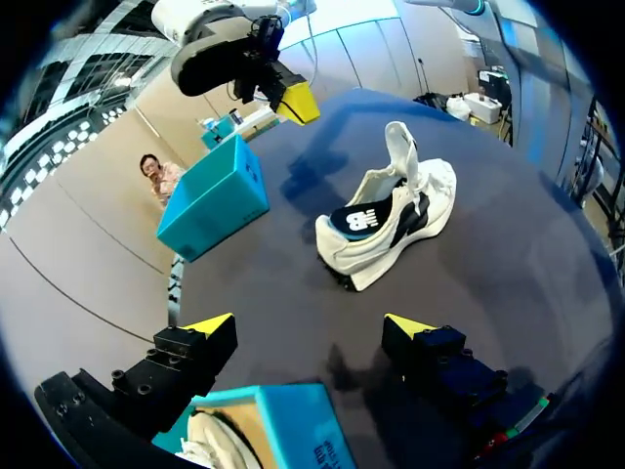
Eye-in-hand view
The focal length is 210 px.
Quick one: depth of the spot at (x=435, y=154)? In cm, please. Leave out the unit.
38.9
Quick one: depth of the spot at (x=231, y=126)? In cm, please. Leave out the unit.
157.8
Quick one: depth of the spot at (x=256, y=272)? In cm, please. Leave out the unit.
41.2
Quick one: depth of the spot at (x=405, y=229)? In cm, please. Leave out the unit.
25.7
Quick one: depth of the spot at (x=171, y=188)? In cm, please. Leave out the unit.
159.3
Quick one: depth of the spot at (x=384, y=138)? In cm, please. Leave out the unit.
50.1
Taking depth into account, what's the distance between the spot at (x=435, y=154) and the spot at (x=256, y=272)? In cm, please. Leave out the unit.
48.2
